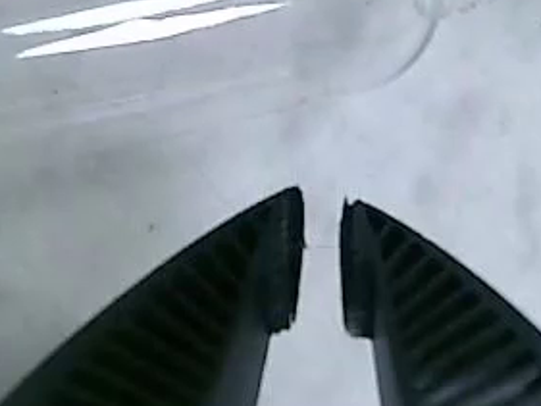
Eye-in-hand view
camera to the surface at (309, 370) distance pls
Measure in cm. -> around 17.0 centimetres
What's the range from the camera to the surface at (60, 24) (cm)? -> around 17.2 centimetres
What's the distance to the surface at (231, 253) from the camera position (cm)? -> around 12.5 centimetres
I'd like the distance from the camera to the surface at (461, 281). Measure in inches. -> around 4.5 inches
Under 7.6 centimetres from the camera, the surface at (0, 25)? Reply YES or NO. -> NO
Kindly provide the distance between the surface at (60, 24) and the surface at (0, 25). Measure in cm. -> around 1.1 centimetres
